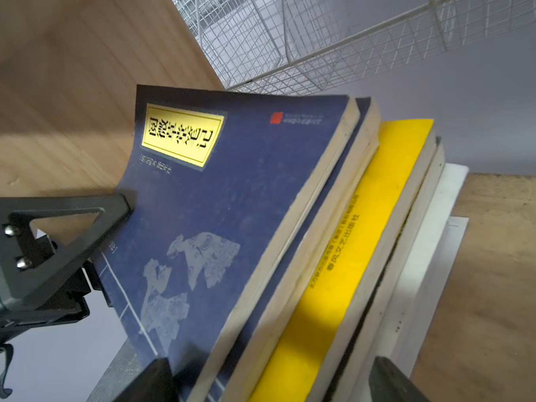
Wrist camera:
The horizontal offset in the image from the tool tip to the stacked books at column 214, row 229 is 2.4cm to the left.
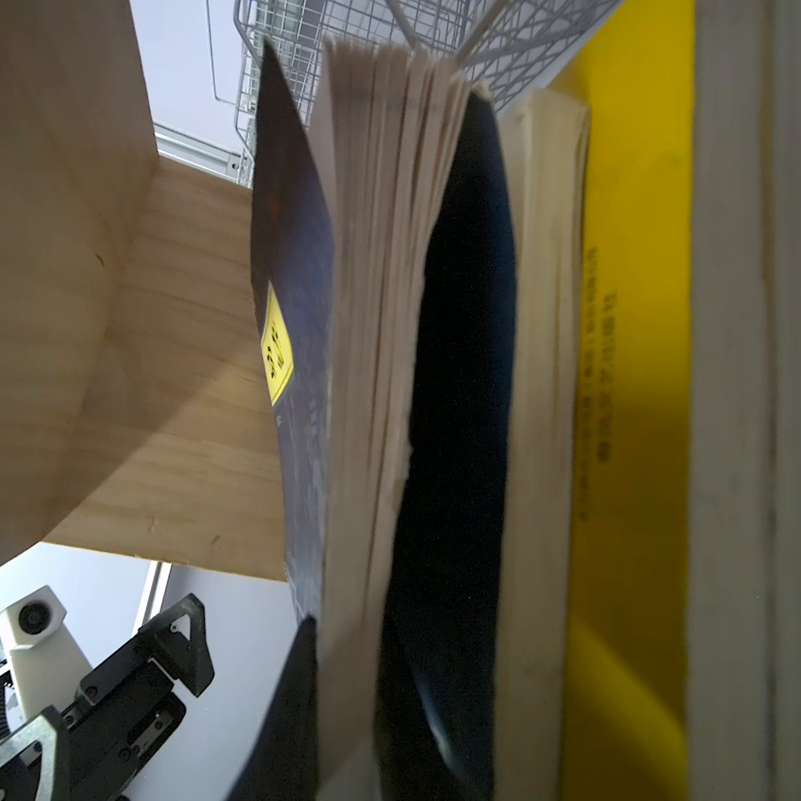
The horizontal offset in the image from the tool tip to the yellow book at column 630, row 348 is 4.5cm to the right.
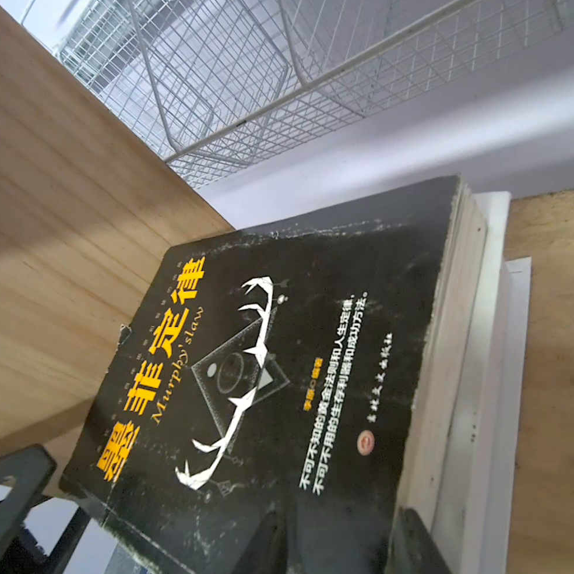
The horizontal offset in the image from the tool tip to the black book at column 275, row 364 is 2.2cm to the left.
